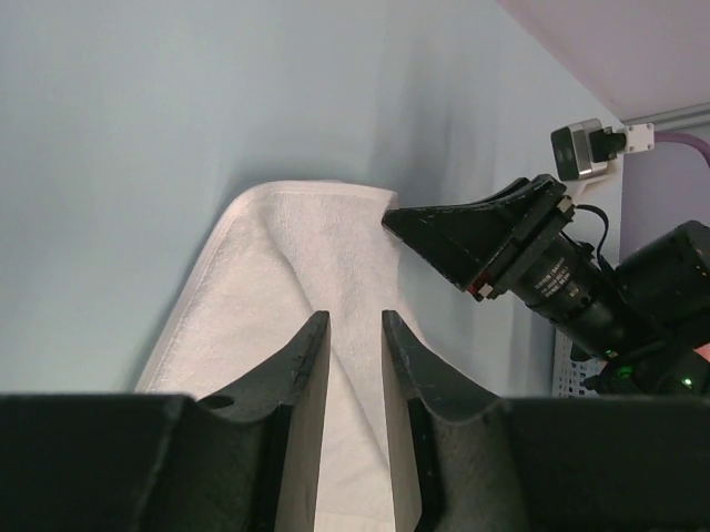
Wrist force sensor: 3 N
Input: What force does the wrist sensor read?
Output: 3 N
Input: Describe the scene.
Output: A white cloth lies on a pale, smooth surface, with a fold running along it. A black robot arm reaches in from the right, its gripper at a corner of the cloth, and the dark jaws of another gripper are in the foreground.
Input: At what distance from the camera does the towel at (266, 277) appear (centimeters)? Answer in a sentence.
Output: As far as I can tell, the towel at (266, 277) is 28.5 cm from the camera.
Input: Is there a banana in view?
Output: No, there isn't.
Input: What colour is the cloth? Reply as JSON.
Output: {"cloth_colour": "white"}
Input: Distance from the towel at (266, 277) to the surface at (539, 220) (centimeters)? Answer in a sentence.
Output: Taking depth into account, the surface at (539, 220) and the towel at (266, 277) are 19.0 cm apart.
